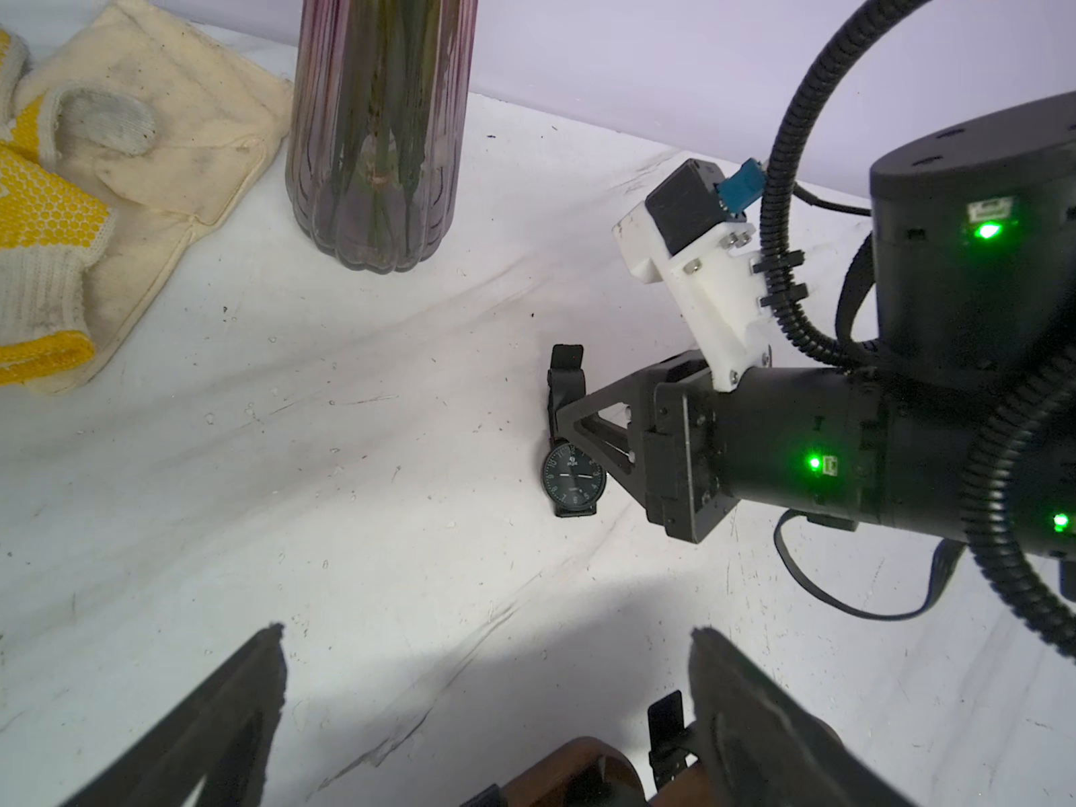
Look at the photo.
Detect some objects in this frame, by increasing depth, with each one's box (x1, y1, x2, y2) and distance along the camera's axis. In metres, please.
- pink glass vase: [286, 0, 477, 272]; 0.238 m
- beige cloth: [16, 0, 291, 393]; 0.292 m

